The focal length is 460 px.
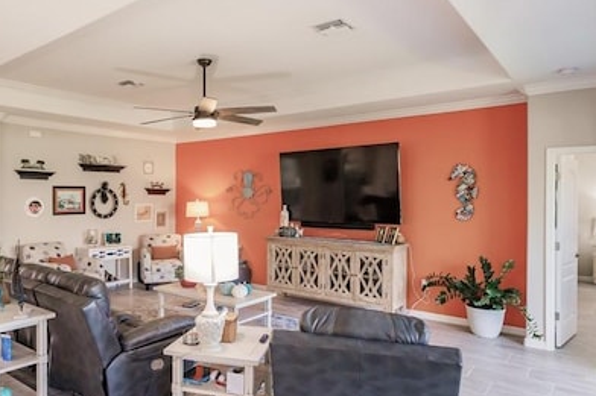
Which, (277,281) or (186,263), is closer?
(186,263)

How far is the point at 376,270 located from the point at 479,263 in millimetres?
1122

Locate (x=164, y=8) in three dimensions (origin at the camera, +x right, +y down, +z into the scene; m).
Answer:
(-0.97, -1.37, 3.30)

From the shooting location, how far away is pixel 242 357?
2491mm

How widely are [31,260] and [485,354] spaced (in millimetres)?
5529

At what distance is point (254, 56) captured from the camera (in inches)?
177

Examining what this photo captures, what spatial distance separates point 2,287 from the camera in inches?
117

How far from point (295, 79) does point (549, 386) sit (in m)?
3.78

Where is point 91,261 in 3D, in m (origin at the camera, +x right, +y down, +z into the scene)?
(-3.12, 0.96, 6.57)

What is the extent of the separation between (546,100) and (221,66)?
319 cm

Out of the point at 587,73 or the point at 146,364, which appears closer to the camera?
the point at 146,364

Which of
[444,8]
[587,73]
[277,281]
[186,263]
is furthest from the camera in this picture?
[277,281]

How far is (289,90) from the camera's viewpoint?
5879mm

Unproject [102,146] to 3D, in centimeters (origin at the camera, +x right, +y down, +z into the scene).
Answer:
(-317, -84, 714)

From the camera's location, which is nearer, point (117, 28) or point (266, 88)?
point (117, 28)

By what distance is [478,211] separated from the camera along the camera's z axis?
5.59 m

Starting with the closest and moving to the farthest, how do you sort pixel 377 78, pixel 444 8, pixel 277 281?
1. pixel 444 8
2. pixel 377 78
3. pixel 277 281

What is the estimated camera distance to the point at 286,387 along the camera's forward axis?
2.26 metres

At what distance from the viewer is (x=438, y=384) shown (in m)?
2.10

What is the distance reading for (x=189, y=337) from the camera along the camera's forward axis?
8.83 feet

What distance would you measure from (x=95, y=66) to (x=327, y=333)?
12.4 feet

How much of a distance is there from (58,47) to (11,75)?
123 centimetres

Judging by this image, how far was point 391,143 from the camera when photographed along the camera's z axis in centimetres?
601
